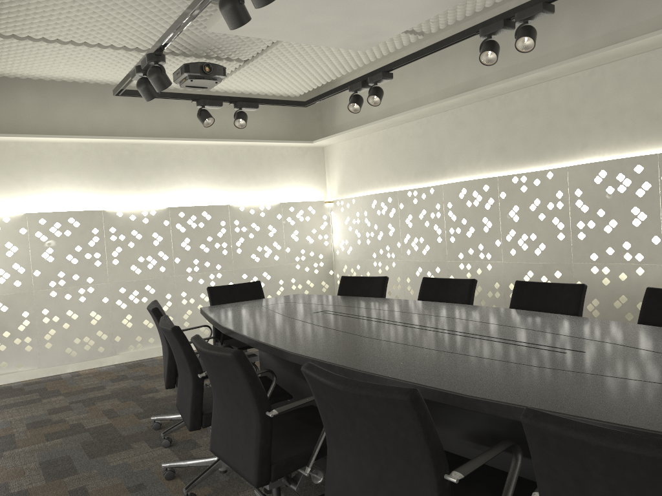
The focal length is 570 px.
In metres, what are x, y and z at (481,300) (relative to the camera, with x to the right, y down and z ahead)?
(1.20, 0.42, 4.58)

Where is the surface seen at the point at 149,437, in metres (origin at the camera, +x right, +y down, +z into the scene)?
(-1.03, 1.07, 3.24)

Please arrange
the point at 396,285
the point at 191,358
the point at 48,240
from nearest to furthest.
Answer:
1. the point at 191,358
2. the point at 48,240
3. the point at 396,285

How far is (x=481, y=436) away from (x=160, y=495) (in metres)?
1.48

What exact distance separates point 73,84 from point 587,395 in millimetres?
5019

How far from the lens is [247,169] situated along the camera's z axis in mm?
5971

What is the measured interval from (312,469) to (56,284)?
3.25m

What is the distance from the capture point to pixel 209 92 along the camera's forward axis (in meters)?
5.75

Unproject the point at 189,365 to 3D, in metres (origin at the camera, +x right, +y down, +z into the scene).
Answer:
(-0.59, 0.49, 2.37)

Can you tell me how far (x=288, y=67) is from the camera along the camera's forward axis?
4.88m

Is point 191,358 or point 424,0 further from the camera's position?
point 424,0

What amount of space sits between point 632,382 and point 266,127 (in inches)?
200

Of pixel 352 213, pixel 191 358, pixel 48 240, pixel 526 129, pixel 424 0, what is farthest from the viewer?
pixel 352 213

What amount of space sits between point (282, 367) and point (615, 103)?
261 cm

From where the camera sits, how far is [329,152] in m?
6.39

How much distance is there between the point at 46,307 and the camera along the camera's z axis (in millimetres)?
4828

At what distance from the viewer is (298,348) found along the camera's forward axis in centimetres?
222

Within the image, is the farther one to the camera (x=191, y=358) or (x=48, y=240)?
(x=48, y=240)

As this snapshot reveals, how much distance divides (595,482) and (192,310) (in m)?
4.86

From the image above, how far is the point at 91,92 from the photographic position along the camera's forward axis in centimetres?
516

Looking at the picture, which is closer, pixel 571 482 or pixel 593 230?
pixel 571 482

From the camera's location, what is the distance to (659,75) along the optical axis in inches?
132

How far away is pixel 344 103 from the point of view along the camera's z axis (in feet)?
19.9
